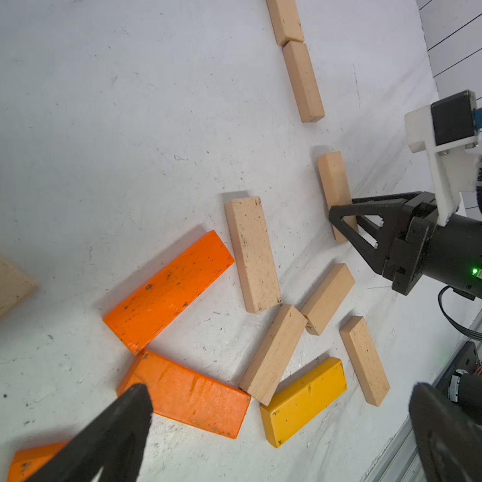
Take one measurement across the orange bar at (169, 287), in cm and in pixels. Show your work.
True size: about 2.9 cm
Opposite edges: (157, 274), (186, 306)
Size in the image = sqrt((186 - 157)^2 + (306 - 274)^2) = 43 px
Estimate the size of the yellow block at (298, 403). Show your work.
True size: about 9.2 cm
Opposite edges: (265, 430), (342, 368)
Size in the image = sqrt((342 - 265)^2 + (430 - 368)^2) = 99 px
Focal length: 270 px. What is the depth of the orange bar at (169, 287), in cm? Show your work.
Depth = focal length * true size / size in the image = 270 * 2.9 / 43 = 18.2 cm
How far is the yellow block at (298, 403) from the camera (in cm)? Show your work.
Depth = focal length * true size / size in the image = 270 * 9.2 / 99 = 25.1 cm
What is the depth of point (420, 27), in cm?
51.0
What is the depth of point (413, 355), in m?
0.38
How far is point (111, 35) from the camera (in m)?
0.19
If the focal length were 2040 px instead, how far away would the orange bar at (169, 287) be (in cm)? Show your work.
Depth = focal length * true size / size in the image = 2040 * 2.9 / 43 = 137.6 cm
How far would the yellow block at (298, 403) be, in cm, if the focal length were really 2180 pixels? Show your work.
Depth = focal length * true size / size in the image = 2180 * 9.2 / 99 = 202.6 cm
